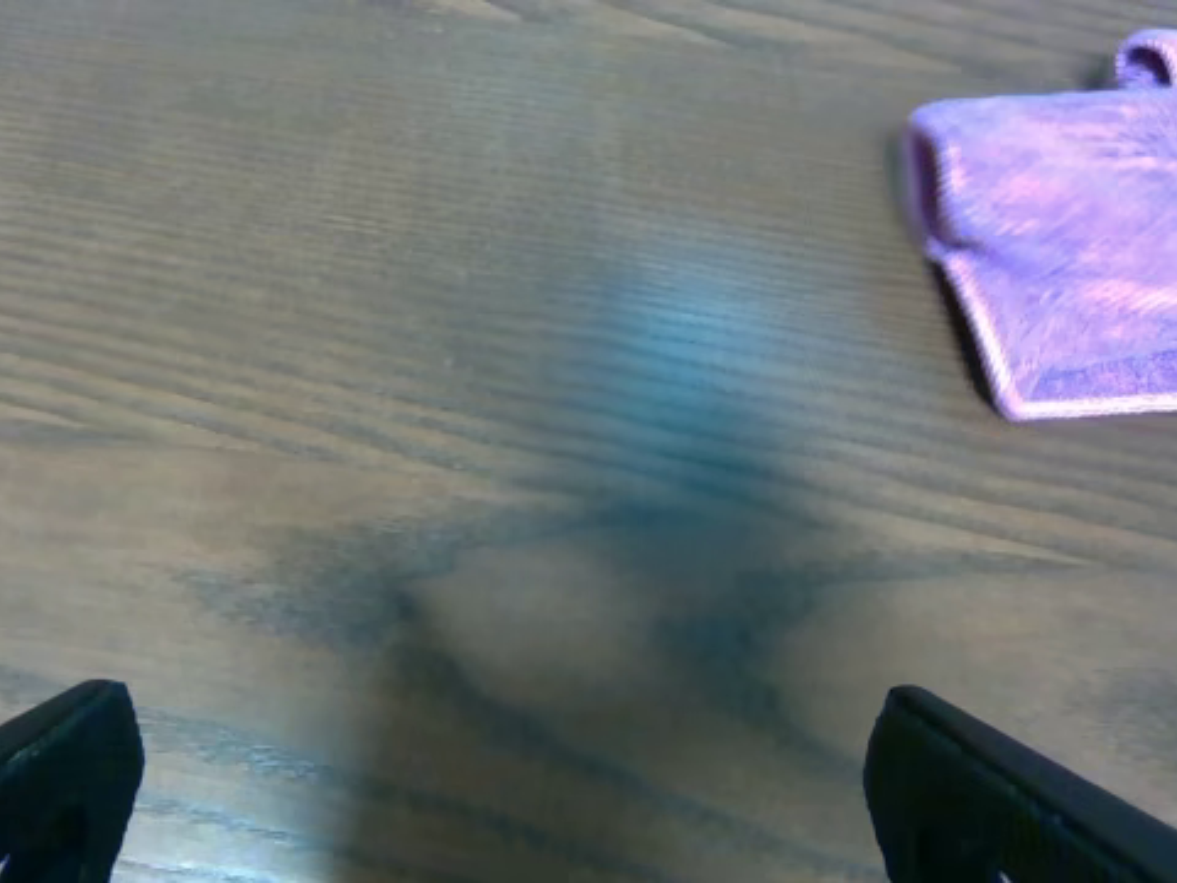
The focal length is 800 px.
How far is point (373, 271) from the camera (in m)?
0.240
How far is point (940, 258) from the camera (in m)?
0.239
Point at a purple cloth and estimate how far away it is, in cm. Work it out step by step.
Position in the image: (1092, 194)
Endpoints: (1088, 94), (1110, 412)
Span in the image = √((1110 - 1088)² + (412 - 94)²) = 319 px
True span ≈ 9.4 cm
Depth = focal length · true span / span in the image = 800 · 9.4 / 319 = 23.6 cm
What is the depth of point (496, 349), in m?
0.230
